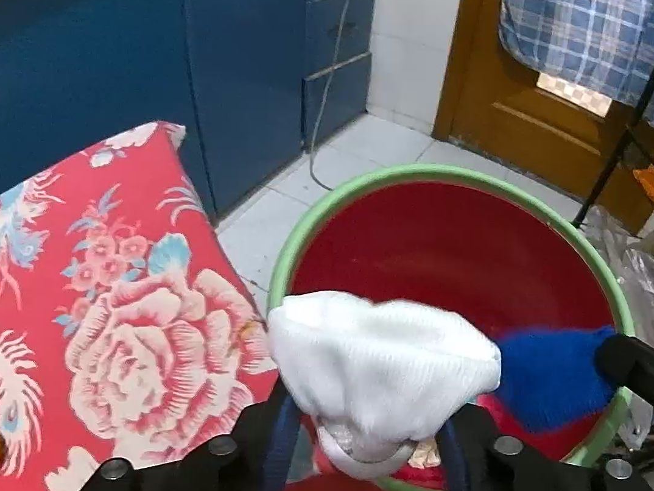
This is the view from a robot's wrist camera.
Question: Sweeping sideways from the photo's centre, which direction gets you to the blue cloth @ (585,11) before you hit the edge, left or right?
Answer: right

Question: Does the part of the blue cloth @ (585,11) fall inside the left half of the frame?
Answer: no

